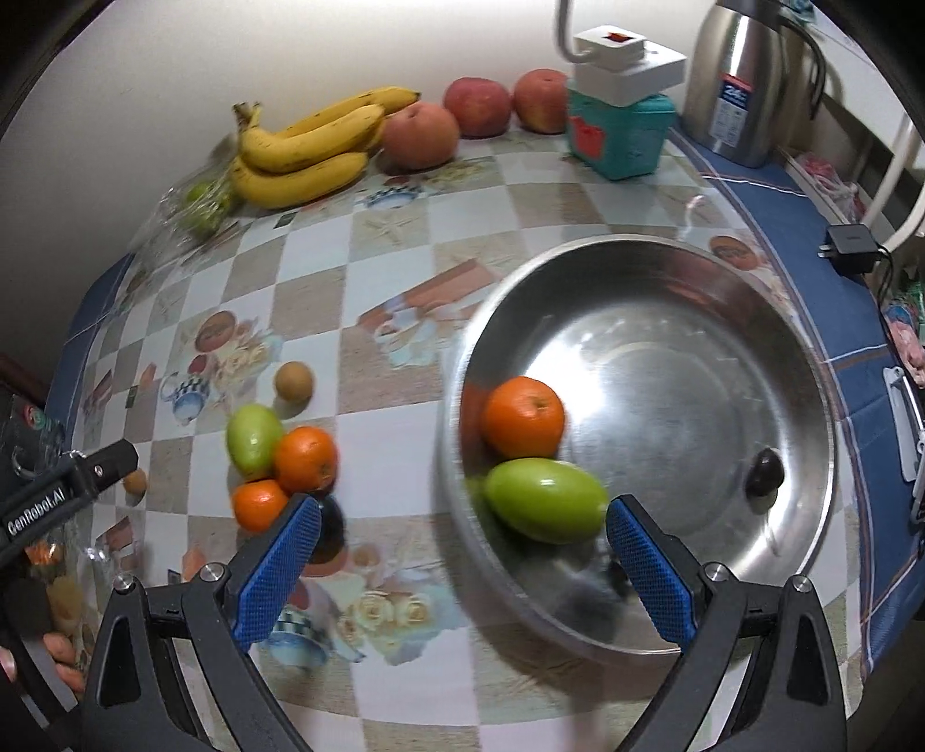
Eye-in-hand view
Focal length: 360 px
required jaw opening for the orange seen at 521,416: 38 mm
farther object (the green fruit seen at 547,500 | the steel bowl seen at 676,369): The steel bowl
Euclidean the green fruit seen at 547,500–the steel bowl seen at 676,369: 120 mm
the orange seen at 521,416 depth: 155 mm
